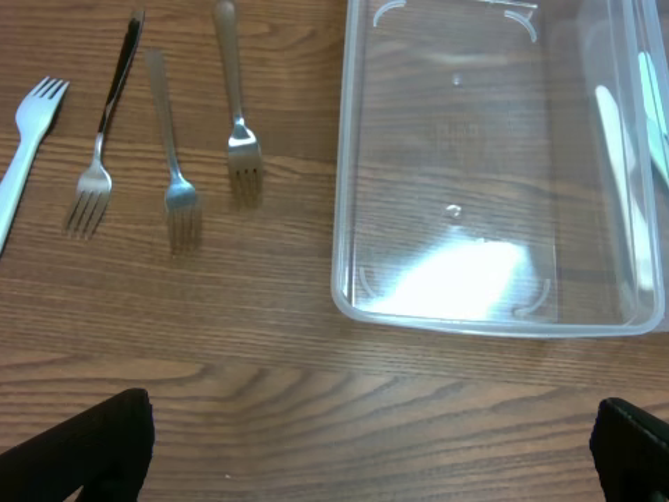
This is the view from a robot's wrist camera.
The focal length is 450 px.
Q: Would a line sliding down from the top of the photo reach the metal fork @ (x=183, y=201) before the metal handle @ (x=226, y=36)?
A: no
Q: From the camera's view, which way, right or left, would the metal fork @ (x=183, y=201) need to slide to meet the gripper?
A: right
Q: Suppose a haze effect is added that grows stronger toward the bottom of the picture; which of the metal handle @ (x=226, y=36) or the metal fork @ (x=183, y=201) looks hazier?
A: the metal fork
